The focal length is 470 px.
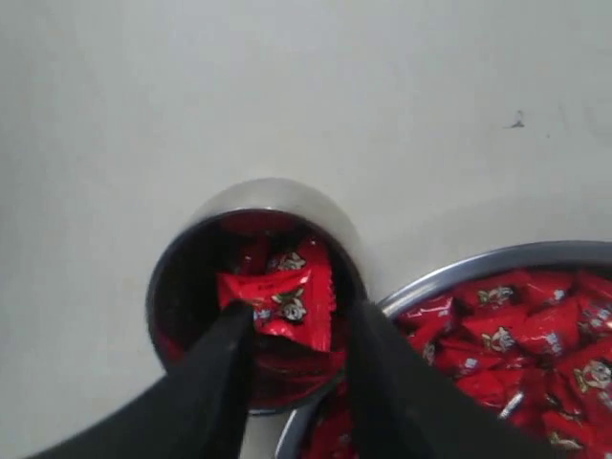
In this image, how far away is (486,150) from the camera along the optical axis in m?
0.213

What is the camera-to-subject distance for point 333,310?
16.0 centimetres

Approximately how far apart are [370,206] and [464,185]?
4.3 centimetres

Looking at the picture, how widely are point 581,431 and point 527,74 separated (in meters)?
0.156

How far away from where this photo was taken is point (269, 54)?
8.26 inches

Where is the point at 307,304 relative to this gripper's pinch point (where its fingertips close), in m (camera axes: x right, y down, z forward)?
(0.002, 0.001, 0.040)

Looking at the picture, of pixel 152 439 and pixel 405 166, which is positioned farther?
pixel 405 166

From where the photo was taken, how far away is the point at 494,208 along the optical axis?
217 mm

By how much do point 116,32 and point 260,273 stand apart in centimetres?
12.6

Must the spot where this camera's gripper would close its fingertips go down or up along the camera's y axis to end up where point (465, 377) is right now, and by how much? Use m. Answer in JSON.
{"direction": "down", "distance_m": 0.040}

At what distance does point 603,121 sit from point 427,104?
0.078m

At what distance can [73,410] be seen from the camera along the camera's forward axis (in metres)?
0.232

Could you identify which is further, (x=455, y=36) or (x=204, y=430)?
(x=455, y=36)

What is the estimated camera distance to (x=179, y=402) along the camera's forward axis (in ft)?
0.237

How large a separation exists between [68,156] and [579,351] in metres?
0.241

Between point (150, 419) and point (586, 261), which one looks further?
point (586, 261)

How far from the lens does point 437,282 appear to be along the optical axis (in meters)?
0.184

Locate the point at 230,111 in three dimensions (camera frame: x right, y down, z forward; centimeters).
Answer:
(-3.3, -4.4, 21.3)

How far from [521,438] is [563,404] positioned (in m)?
0.175

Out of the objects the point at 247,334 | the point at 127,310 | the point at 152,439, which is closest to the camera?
the point at 152,439

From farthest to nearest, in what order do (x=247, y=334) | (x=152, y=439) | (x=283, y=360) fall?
(x=283, y=360), (x=247, y=334), (x=152, y=439)

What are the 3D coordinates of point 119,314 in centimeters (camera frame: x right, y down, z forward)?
(-8.8, 5.0, 22.6)

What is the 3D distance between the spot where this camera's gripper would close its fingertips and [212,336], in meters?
0.031

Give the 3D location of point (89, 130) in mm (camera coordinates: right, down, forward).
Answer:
(-97, -36, 215)

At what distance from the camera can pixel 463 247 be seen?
0.219 meters

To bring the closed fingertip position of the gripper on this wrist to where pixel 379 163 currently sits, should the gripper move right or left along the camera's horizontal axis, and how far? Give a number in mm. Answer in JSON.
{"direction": "right", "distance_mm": 35}

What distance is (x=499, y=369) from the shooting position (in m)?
0.201
